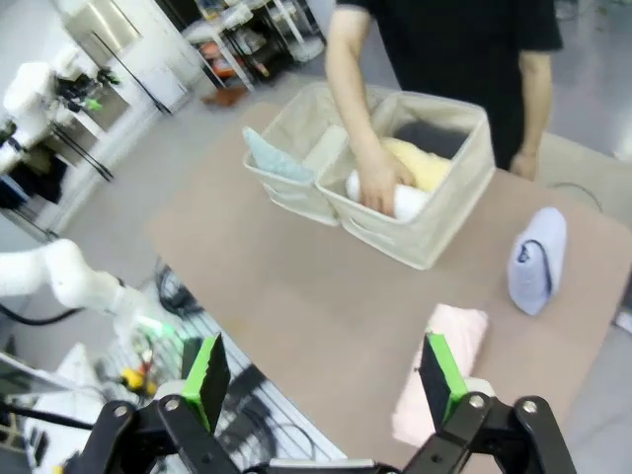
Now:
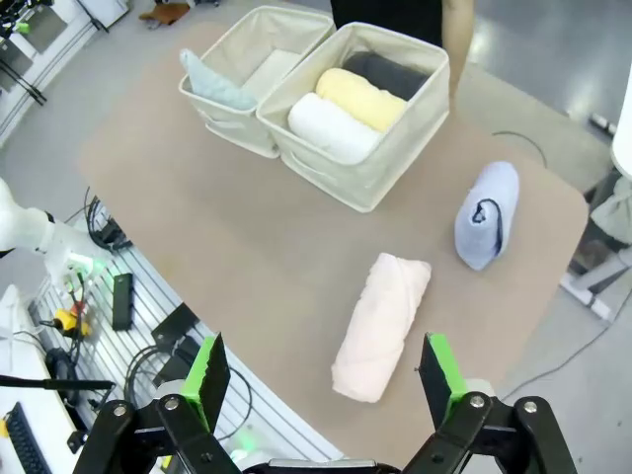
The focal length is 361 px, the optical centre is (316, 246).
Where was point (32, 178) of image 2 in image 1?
[101, 250]
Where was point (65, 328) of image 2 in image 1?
[132, 385]
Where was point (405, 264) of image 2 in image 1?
[460, 312]
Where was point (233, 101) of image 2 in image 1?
[294, 174]
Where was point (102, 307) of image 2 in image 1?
[170, 368]
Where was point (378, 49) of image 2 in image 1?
[423, 116]
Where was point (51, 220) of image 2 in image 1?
[122, 285]
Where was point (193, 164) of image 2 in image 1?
[259, 234]
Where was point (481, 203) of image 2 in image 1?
[525, 245]
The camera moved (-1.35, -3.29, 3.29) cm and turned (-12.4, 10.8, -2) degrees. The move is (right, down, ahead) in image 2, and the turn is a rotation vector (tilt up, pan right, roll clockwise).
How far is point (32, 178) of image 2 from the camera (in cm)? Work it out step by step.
In image 1: (101, 250)
Lens distortion: too large to triangulate
Depth by eye ≈ 231.0 cm
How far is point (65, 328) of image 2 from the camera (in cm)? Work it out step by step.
In image 1: (132, 385)
Lens distortion: too large to triangulate
Depth by eye ≈ 77.0 cm
